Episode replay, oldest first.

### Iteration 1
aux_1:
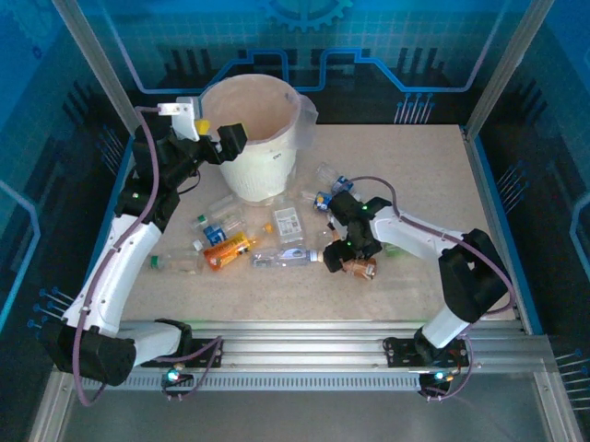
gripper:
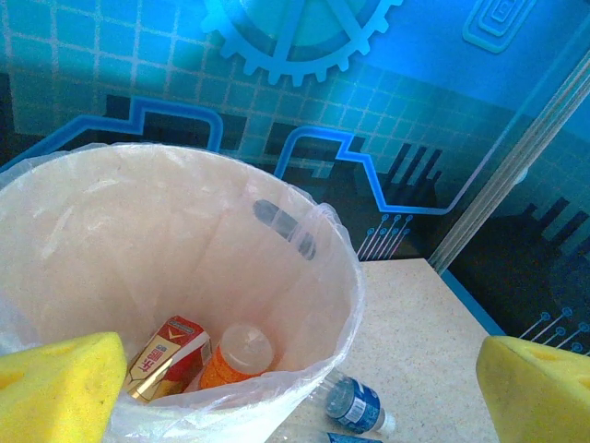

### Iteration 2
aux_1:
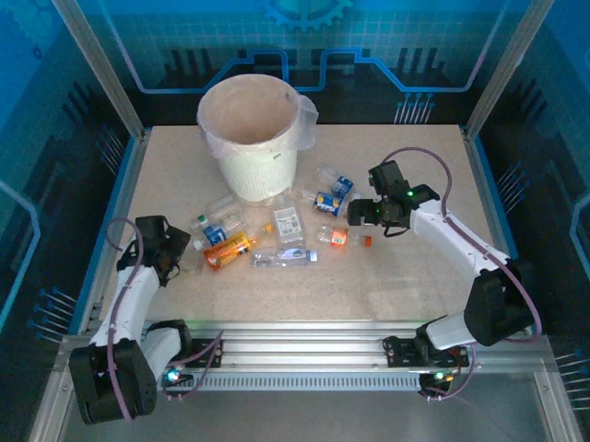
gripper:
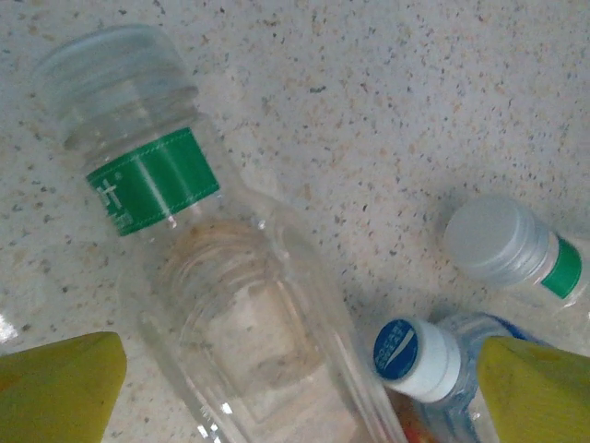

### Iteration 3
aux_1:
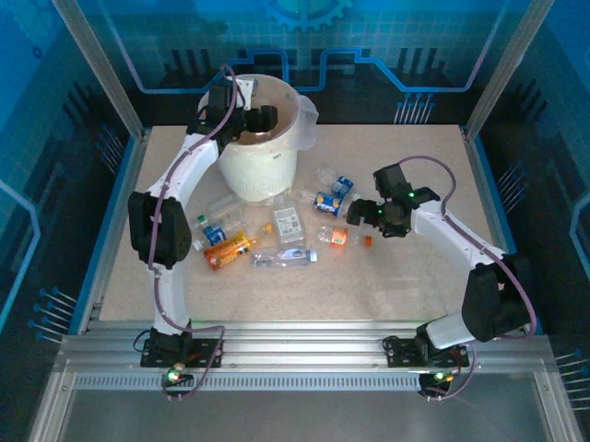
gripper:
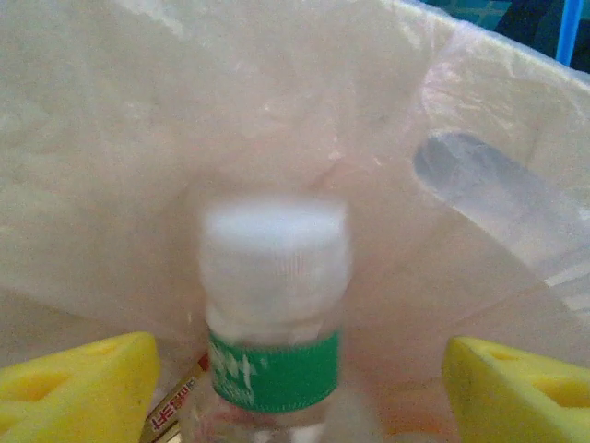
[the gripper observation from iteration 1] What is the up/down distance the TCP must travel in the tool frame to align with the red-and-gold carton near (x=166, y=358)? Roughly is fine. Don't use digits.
Twenty-five centimetres down
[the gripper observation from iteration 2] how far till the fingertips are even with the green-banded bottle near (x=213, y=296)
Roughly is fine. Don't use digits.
Five centimetres
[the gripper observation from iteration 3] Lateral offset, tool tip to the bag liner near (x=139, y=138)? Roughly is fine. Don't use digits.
Five centimetres to the left
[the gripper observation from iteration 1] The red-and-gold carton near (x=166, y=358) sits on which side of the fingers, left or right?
Left
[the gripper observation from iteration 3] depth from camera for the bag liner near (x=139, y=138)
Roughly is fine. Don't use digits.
Twelve centimetres
